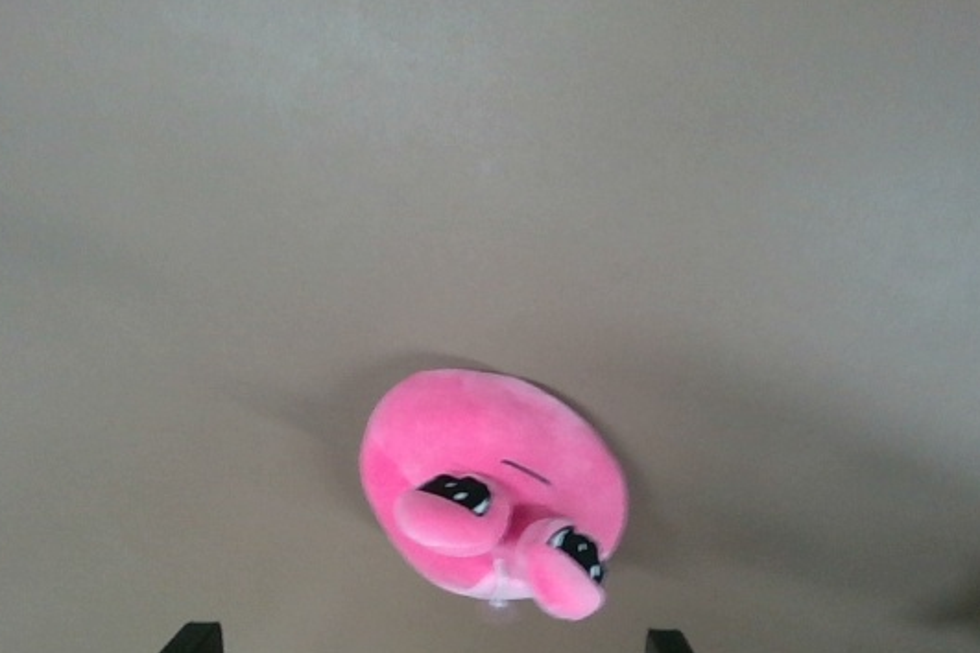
<question>Set the gripper width for the toy: how wide is it, in inches?</question>
<answer>approximately 7.4 inches</answer>
<question>Depth estimate for the toy, please. [inches]</question>
<answer>approximately 16.1 inches</answer>
